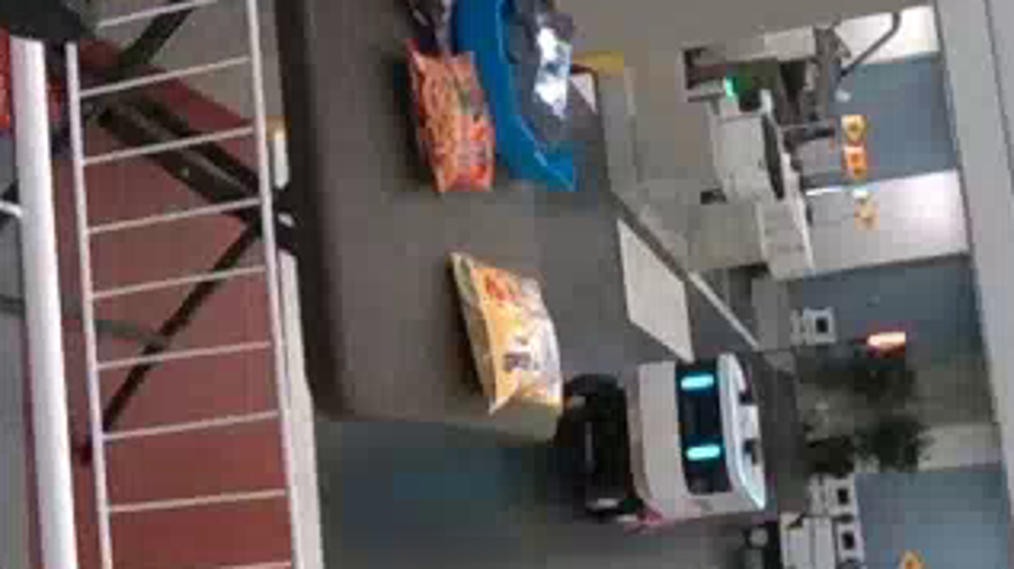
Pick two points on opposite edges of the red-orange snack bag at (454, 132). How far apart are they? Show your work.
Actual span ≈ 15.4 cm
Endpoints: (445, 57), (462, 191)
Span in the image = √((462 - 445)² + (191 - 57)²) = 135 px
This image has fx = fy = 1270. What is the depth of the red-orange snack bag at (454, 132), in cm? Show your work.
Distance = focal length · actual span / span in the image = 1270 · 15.4 / 135 = 144.9 cm
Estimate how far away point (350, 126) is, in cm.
125.3
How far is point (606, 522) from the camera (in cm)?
516.0
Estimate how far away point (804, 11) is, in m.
2.238
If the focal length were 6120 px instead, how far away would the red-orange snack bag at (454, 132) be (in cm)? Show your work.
Distance = focal length · actual span / span in the image = 6120 · 15.4 / 135 = 698.1 cm
